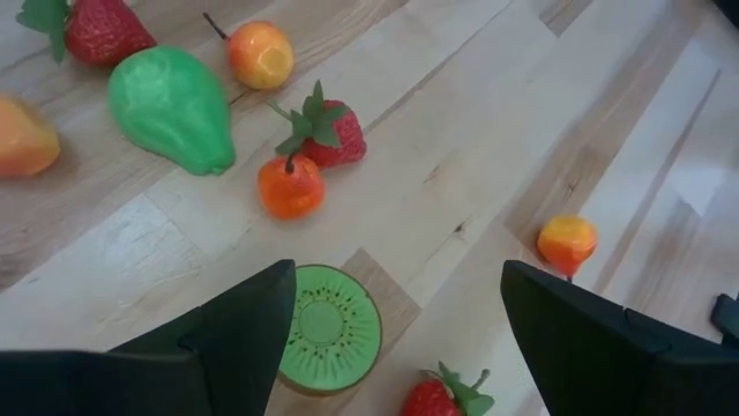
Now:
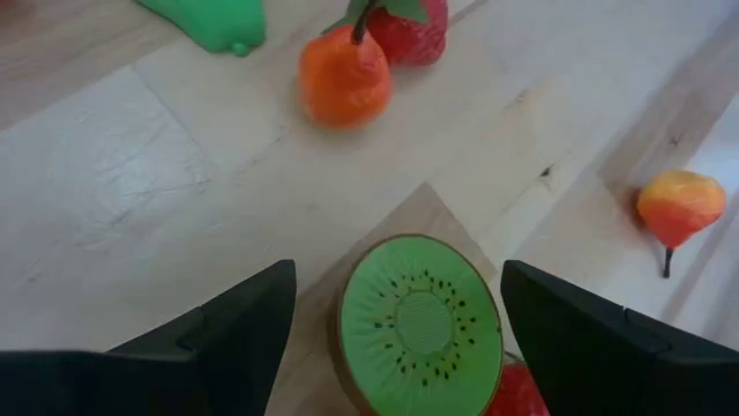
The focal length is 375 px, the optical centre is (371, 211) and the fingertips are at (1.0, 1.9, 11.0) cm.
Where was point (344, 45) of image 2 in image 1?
[283, 174]
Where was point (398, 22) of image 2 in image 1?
[322, 147]
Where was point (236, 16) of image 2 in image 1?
[214, 151]
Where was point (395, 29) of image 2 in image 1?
[322, 149]
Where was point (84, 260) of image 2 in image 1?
[117, 332]
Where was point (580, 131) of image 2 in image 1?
[486, 191]
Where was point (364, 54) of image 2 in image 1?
[296, 178]
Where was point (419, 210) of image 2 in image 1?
[357, 269]
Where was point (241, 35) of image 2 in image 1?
[218, 162]
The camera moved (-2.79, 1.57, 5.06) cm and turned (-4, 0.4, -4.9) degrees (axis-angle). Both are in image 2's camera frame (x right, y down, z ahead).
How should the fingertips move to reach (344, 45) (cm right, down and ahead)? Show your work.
In image 1: (283, 174)
Lens distortion: small
With the camera's turn undone = (283, 174) rotated by (4, -0.4, 4.9) degrees = (284, 140)
Shift in y = 140 - 45 = 95 px
Pixels from centre = 140 - 211 = -71 px
Depth = (focal length * move down - pixels from centre * move ahead) / shift = (375 * 1.57 - (-71) * 5.06) / 95 = (588.75 - (-359.26)) / 95 = 948.01 / 95 = 10.0 cm
Right of the camera = (x - centre x) * depth / focal length = (344 - 371) * 10.0 / 375 = -0.7 cm
Down from the camera = (y - centre y) * depth / focal length = (45 - 211) * 10.0 / 375 = -4.4 cm
From the fingertips = (right, down, depth) - fingertips = (-0.7, -4.4, 10.0) - (1.0, 1.9, 11.0) = (-1.7, -6.3, -1.0) cm
Would closing now pinch that exact spot? no
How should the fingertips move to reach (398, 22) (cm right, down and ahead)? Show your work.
In image 1: (322, 147)
Lens distortion: small
With the camera's turn undone = (322, 147) rotated by (4, -0.4, 4.9) degrees = (325, 115)
Shift in y = 115 - 22 = 93 px
Pixels from centre = 115 - 211 = -96 px
Depth = (focal length * move down - pixels from centre * move ahead) / shift = (375 * 1.57 - (-96) * 5.06) / 93 = (588.75 - (-485.76)) / 93 = 1074.51 / 93 = 11.6 cm
Right of the camera = (x - centre x) * depth / focal length = (398 - 371) * 11.6 / 375 = 0.8 cm
Down from the camera = (y - centre y) * depth / focal length = (22 - 211) * 11.6 / 375 = -5.8 cm
From the fingertips = (right, down, depth) - fingertips = (0.8, -5.8, 11.6) - (1.0, 1.9, 11.0) = (-0.2, -7.7, 0.6) cm
Would closing now pinch that exact spot? no
